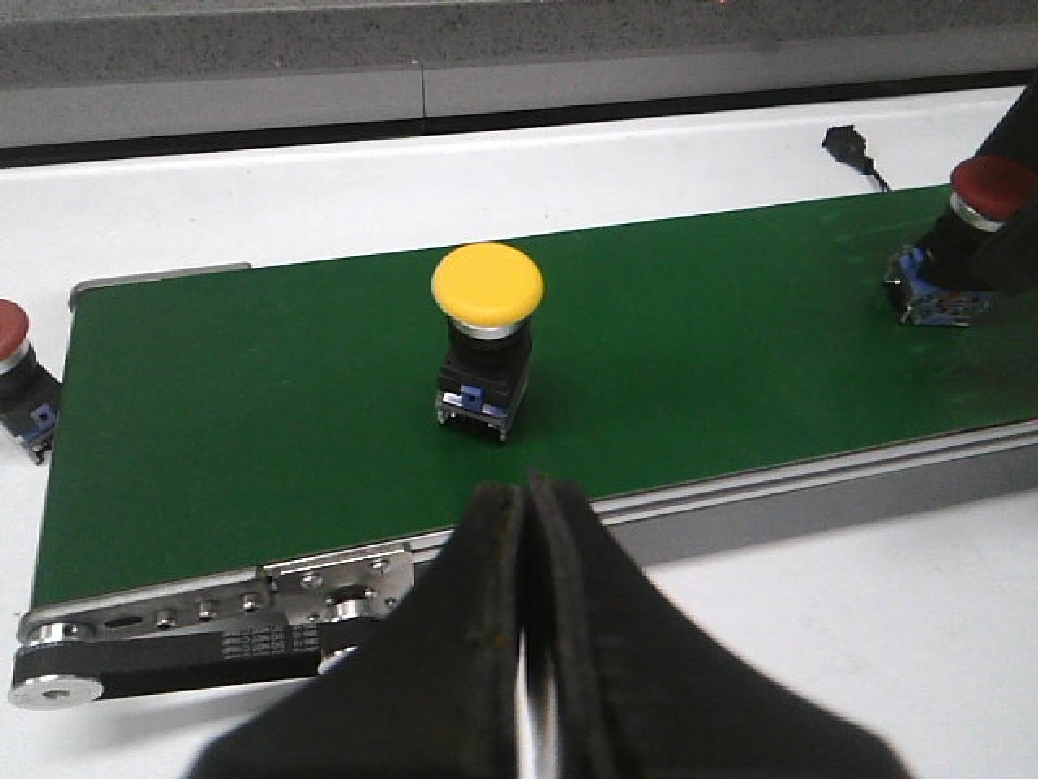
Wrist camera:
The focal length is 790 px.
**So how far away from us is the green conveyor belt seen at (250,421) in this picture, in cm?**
Depth: 31.8 centimeters.

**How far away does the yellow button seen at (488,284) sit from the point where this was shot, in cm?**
It's 25.9 centimeters away.

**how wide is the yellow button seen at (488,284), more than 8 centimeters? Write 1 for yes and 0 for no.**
0

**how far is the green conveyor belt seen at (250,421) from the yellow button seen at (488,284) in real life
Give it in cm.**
Roughly 12.4 centimeters.

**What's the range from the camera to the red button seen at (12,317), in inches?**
13.3 inches.

